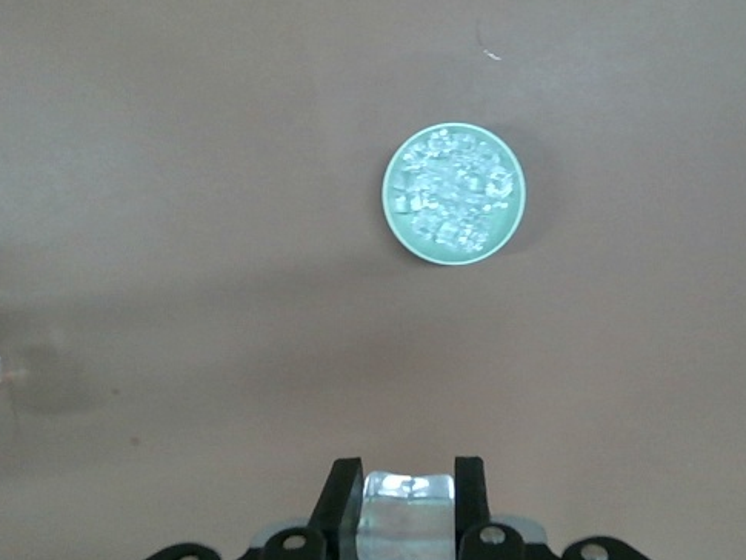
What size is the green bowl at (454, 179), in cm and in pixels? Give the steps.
Real size ≈ 13.7 cm
Edge pixels: (383, 193), (525, 193)
Size in the image = 525 - 383 = 142 px
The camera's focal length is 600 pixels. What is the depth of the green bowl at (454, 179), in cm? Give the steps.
Distance from the camera = focal length · real size / size in the image = 600 · 13.7 / 142 = 57.9 cm
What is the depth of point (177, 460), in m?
0.678
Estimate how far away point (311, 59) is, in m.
0.592
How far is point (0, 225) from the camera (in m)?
0.627
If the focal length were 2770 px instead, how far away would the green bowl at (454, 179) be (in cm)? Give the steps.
Distance from the camera = focal length · real size / size in the image = 2770 · 13.7 / 142 = 267.2 cm
